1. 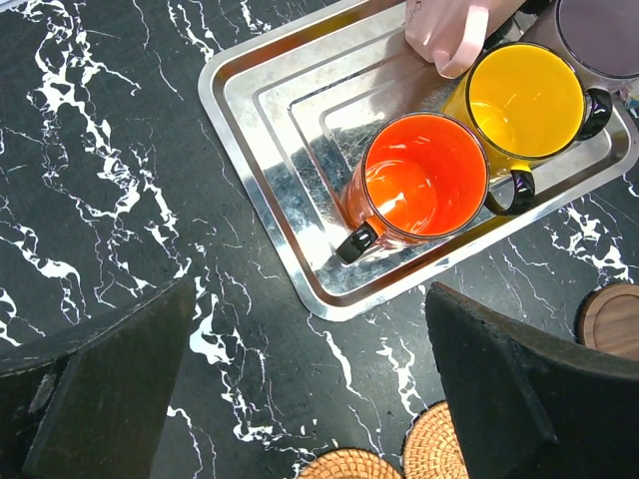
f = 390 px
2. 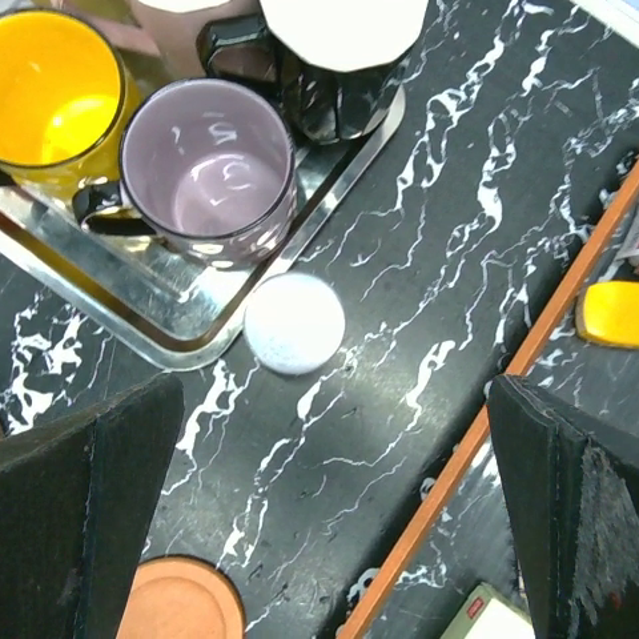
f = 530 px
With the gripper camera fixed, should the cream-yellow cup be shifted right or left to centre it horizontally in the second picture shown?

Right.

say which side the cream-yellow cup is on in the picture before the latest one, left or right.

Right.

